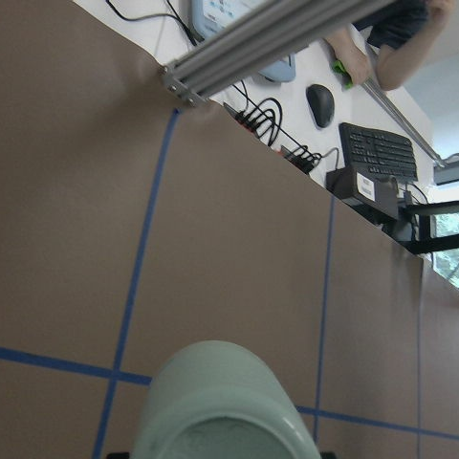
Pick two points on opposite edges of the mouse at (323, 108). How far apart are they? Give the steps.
Physical span ≈ 10.0 cm
Edge pixels: (315, 84), (329, 124)
Apparent span = √((329 - 315)² + (124 - 84)²) = 42 px
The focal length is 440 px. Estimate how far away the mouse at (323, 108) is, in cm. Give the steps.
Distance = focal length · physical span / apparent span = 440 · 10.0 / 42 = 104.8 cm
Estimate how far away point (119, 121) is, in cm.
53.1
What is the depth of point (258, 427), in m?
0.133
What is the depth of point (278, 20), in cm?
47.0
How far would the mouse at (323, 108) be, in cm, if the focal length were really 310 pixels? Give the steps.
Distance = focal length · physical span / apparent span = 310 · 10.0 / 42 = 73.8 cm
